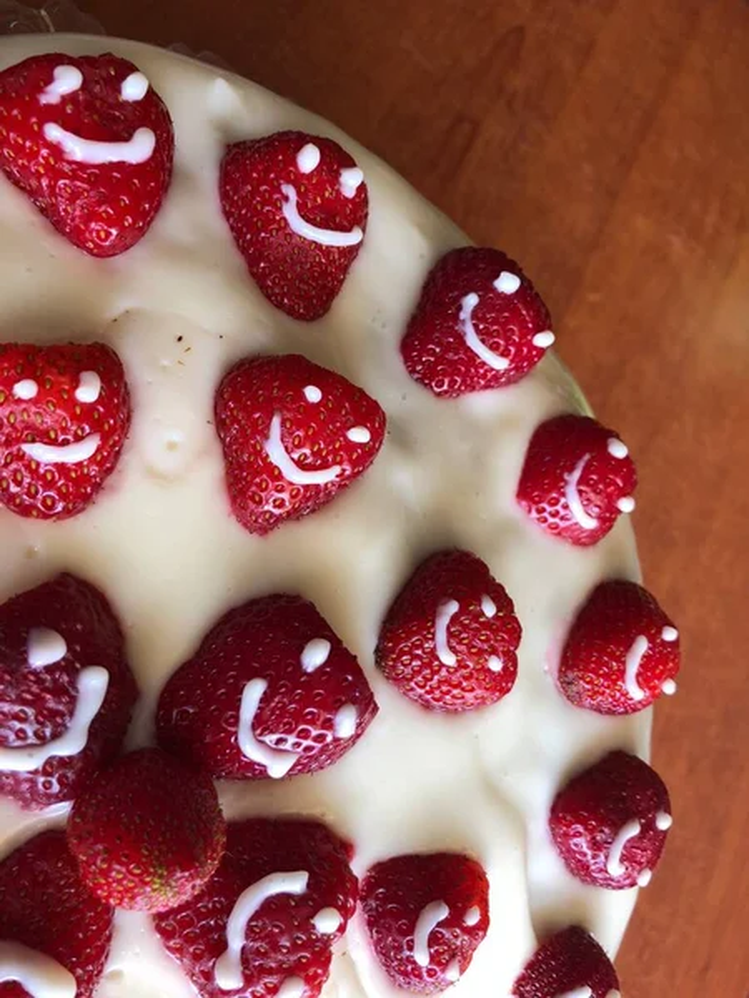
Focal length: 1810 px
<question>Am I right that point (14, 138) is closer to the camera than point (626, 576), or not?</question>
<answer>Yep.</answer>
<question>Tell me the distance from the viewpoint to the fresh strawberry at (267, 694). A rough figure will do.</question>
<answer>About 31cm.</answer>
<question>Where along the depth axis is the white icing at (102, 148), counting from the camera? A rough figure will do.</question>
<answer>About 30cm.</answer>
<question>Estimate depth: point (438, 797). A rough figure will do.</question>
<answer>About 34cm.</answer>
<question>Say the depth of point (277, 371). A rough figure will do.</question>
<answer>About 31cm.</answer>
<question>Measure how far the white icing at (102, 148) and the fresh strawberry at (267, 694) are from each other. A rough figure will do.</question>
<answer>About 10cm.</answer>
